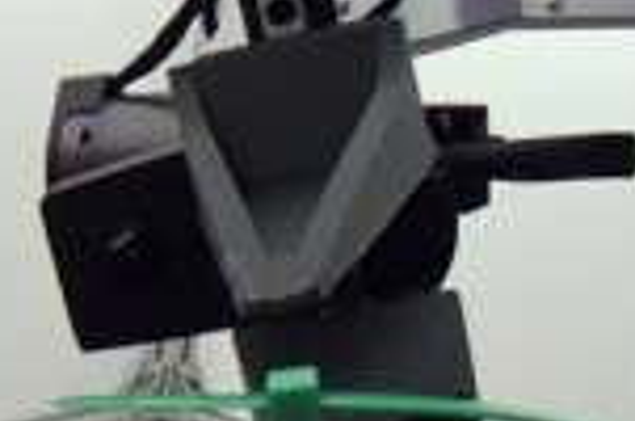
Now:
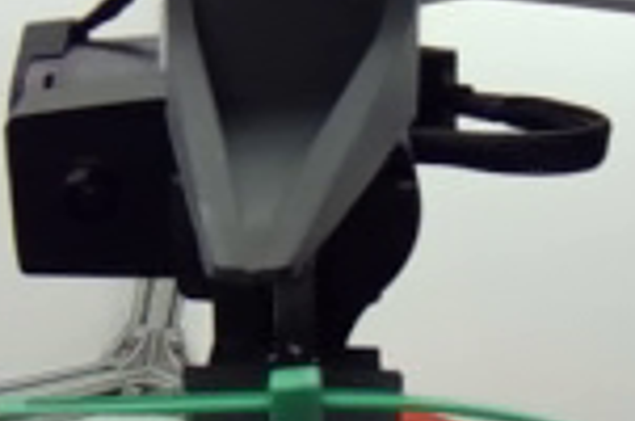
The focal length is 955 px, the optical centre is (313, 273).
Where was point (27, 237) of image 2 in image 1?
moved
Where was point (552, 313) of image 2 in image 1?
[570, 330]
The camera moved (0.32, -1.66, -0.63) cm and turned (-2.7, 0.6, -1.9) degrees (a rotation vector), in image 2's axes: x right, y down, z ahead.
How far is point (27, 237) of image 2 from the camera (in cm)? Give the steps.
Match in image 1: it moved, so can't triangulate
Depth by eye ≈ 23.2 cm
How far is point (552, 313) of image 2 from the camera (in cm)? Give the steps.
Match in image 1: (570, 330)
Lens distortion: too large to triangulate
Depth by eye ≈ 82.2 cm
